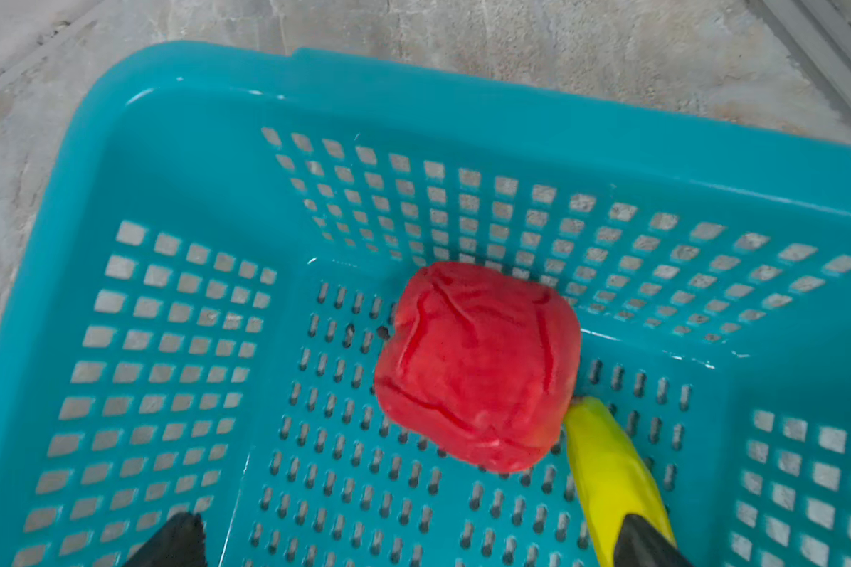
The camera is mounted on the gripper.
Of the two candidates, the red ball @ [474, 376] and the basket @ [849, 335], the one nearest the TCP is the red ball.
